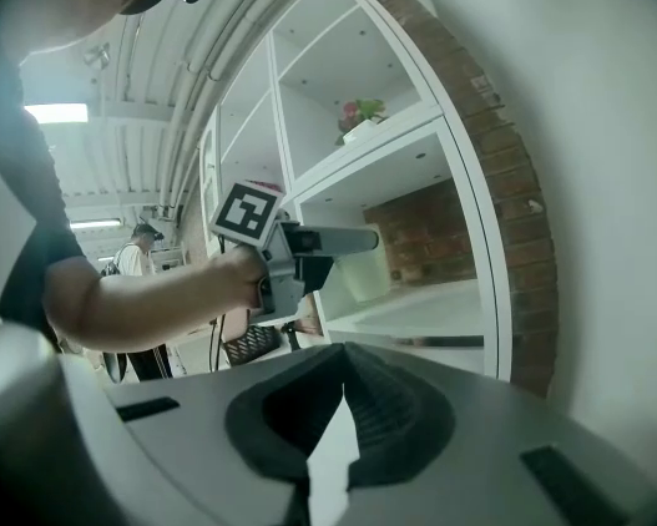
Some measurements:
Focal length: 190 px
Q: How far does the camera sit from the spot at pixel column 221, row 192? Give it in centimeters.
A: 62.4 centimeters
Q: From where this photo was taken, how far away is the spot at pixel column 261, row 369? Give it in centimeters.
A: 7.3 centimeters
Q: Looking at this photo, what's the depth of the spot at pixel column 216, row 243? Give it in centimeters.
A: 68.5 centimeters
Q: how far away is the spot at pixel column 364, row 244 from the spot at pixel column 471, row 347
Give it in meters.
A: 0.398 meters
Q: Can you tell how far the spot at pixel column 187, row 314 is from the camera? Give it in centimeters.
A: 17.7 centimeters
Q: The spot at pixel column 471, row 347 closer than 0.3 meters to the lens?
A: No
